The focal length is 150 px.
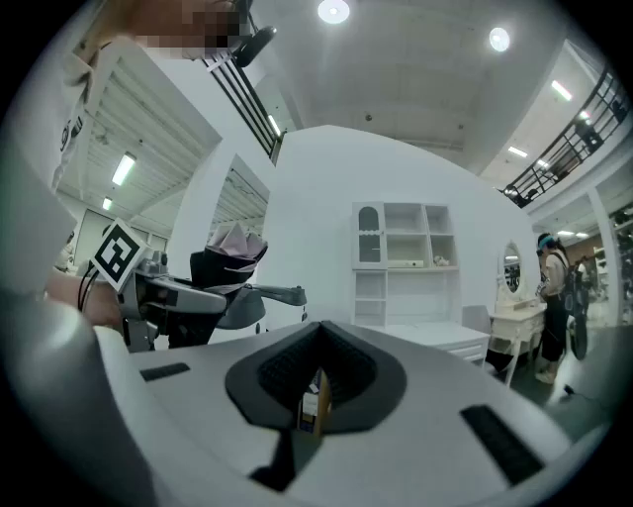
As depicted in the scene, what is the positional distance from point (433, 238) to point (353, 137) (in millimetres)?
1786

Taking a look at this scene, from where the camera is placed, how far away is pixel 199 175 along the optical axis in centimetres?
99.2

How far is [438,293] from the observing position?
1.183 meters

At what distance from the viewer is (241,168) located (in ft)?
5.002

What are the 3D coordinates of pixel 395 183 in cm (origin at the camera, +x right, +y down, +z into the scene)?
(86.4, -76.7, 151.4)

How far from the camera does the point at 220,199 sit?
2.531 metres

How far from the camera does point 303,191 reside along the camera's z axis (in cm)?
179.6

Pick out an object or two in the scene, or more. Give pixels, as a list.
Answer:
- person (550, 297)

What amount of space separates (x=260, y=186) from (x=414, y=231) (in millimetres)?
1960

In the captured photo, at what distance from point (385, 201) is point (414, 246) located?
529 mm

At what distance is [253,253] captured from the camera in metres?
0.212

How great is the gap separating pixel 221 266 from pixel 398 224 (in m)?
1.585

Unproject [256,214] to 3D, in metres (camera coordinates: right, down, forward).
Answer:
(-1.351, -0.788, 3.035)

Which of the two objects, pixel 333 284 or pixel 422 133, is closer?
pixel 333 284

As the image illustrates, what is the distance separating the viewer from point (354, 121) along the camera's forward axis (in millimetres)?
3276

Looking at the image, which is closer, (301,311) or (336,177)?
(301,311)

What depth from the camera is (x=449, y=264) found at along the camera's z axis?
103.6cm

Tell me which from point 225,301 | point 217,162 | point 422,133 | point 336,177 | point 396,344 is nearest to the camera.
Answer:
point 396,344
